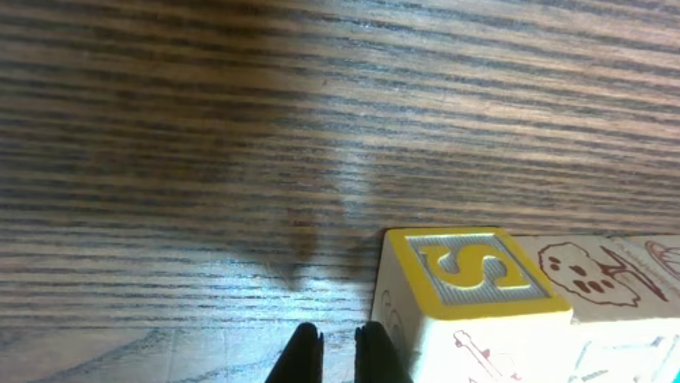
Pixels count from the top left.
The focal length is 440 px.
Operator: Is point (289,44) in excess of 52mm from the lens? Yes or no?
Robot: yes
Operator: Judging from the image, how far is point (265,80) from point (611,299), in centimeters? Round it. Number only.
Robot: 8
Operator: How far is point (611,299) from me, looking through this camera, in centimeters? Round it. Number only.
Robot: 9
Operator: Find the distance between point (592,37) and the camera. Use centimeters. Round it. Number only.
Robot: 9
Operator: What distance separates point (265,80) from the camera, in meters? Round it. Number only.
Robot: 0.08
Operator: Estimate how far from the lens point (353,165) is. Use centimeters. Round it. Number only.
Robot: 9
